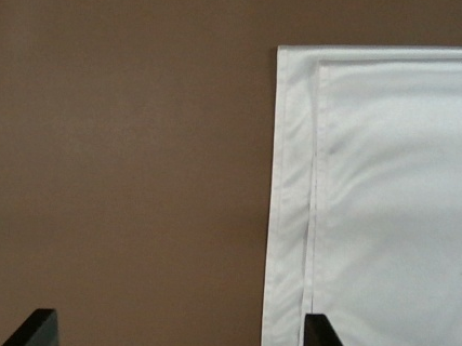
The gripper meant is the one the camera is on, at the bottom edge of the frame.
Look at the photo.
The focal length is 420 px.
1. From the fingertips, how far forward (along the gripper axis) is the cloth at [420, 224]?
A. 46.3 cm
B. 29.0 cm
B
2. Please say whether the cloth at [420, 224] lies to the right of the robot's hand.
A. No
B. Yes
B
